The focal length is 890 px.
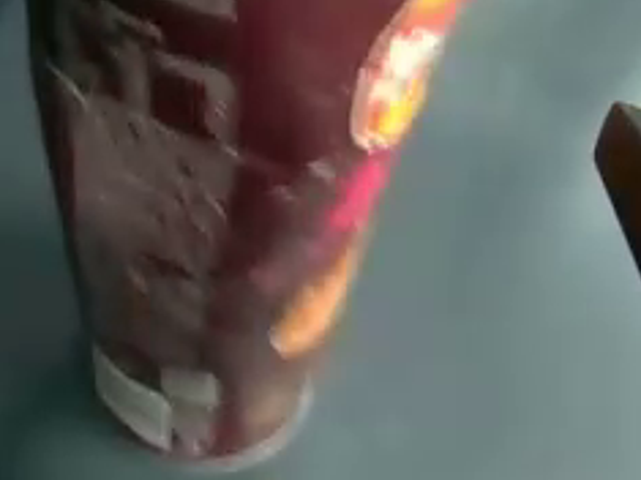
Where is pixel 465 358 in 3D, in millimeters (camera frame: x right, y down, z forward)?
(42, 36, 283)

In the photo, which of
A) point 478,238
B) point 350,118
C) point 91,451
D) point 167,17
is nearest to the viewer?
point 167,17

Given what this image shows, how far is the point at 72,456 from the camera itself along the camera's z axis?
25.2 centimetres

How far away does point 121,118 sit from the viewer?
0.426 feet

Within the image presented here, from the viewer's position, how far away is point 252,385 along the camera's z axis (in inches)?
8.20

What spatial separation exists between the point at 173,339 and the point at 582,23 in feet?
0.832

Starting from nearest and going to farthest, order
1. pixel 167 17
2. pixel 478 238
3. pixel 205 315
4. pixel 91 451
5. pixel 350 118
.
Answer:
pixel 167 17 → pixel 350 118 → pixel 205 315 → pixel 91 451 → pixel 478 238

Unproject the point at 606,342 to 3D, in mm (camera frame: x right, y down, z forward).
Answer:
(86, 31, 291)

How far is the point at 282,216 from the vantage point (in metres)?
0.149

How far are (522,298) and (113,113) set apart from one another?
0.640 feet

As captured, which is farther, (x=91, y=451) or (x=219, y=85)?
(x=91, y=451)

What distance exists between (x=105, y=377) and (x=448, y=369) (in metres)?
0.109

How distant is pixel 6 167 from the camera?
0.303 metres

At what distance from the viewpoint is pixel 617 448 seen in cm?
27.3

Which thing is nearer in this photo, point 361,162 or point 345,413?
point 361,162

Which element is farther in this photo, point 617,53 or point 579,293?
point 617,53

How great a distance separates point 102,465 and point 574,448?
0.134 metres

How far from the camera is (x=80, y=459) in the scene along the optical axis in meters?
0.252

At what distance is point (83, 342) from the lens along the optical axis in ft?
0.890

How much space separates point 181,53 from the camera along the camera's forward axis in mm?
115

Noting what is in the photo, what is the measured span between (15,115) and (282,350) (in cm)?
17.5

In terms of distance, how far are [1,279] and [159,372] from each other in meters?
0.105

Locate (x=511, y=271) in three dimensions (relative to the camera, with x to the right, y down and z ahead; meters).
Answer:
(0.060, 0.010, 0.302)
